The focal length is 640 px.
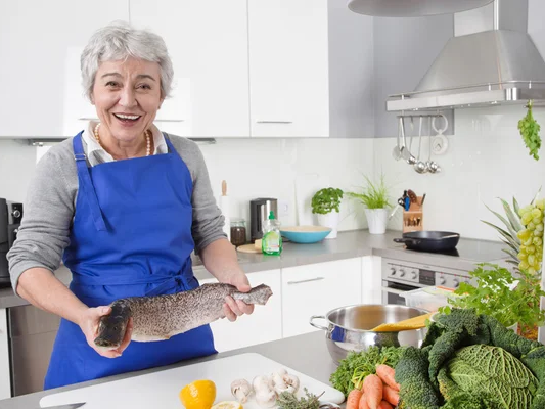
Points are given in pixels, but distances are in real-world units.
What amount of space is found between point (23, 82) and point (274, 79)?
1.29 meters

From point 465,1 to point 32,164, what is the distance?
227 centimetres

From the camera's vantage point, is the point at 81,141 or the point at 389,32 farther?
the point at 389,32

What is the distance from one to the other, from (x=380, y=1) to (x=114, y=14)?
155 cm

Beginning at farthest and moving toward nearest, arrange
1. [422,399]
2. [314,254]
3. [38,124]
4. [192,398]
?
[314,254], [38,124], [192,398], [422,399]

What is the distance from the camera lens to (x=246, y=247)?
3534mm

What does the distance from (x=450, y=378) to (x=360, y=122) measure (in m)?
3.38

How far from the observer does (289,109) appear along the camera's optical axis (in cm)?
352

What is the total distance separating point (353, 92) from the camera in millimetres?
4311

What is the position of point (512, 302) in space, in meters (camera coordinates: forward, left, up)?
(1.38, -0.52, -0.21)

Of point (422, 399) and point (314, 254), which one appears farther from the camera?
point (314, 254)

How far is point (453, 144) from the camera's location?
3879 millimetres

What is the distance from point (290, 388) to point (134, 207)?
2.36ft

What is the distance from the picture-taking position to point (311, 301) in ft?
11.1

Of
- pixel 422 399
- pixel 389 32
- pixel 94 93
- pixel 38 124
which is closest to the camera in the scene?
pixel 422 399

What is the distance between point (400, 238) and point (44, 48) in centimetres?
218

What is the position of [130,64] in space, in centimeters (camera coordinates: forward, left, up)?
(178, 39, 39)

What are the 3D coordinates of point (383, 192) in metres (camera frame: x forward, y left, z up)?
(4.23, -0.74, 0.08)

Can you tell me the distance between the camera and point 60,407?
4.51ft

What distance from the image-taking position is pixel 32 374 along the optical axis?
2.62m

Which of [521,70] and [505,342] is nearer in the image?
[505,342]

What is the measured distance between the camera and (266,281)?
3.18 metres

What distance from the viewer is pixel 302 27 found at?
11.6 feet
